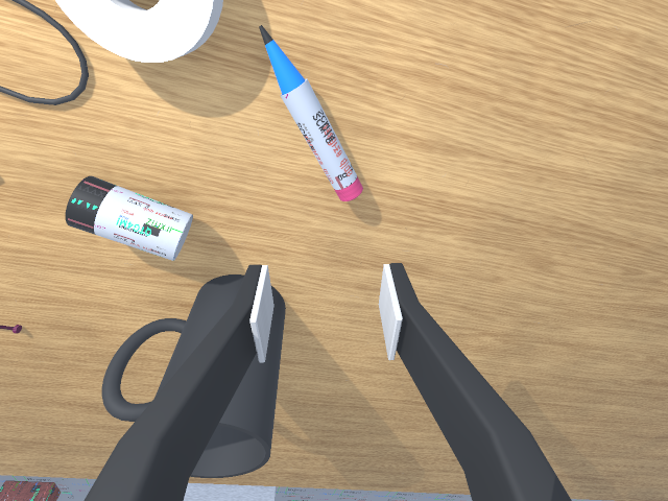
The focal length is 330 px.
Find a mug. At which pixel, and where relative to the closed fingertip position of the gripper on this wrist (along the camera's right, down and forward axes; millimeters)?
(247,400), offset (-46, 71, 53)

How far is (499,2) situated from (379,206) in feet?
0.407

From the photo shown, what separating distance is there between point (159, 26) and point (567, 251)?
0.303m

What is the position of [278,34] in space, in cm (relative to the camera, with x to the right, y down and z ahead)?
(-2.8, -11.0, 16.9)

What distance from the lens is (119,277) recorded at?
0.850 ft

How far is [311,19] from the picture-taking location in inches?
6.51

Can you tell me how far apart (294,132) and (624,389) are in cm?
47.6

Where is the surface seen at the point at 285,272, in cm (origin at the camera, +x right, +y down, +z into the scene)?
(-3.9, 1.8, 26.3)

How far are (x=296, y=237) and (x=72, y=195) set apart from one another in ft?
0.441

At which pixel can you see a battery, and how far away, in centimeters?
(127, 217), 19.5 centimeters

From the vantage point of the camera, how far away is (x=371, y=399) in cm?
38.1

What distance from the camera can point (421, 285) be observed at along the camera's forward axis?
0.277m

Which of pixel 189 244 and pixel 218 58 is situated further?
pixel 189 244

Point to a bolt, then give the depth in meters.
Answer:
(15, 329), 0.281 meters

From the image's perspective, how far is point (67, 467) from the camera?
45.6cm

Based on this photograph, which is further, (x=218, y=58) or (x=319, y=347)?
(x=319, y=347)

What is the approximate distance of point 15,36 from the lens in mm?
165

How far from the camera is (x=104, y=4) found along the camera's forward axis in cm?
14.4

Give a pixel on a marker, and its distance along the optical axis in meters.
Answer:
(313,122), 0.179 meters

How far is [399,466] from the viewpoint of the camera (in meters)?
0.498

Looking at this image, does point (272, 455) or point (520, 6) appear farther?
point (272, 455)
